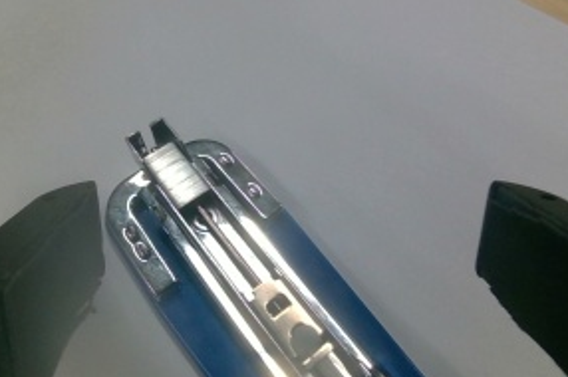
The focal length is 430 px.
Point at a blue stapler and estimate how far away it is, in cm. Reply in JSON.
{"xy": [284, 342], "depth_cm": 11.3}
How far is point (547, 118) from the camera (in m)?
0.186
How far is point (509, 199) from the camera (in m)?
0.086
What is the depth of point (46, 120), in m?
0.204
